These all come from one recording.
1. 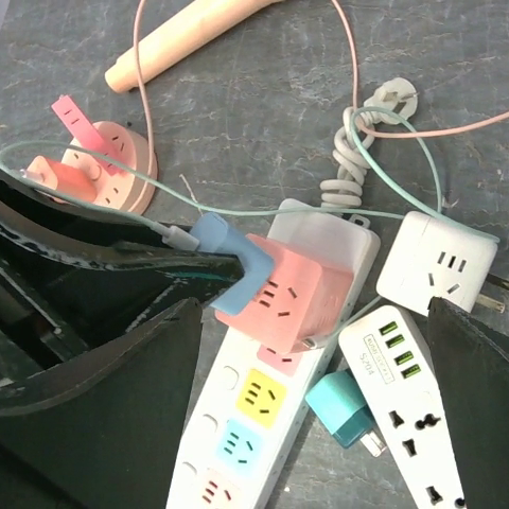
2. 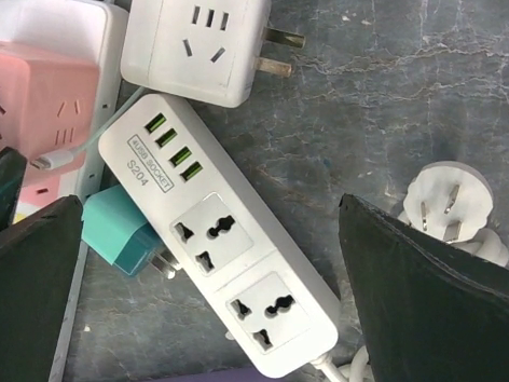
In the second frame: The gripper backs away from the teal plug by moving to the right.
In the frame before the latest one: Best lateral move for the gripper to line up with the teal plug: right.
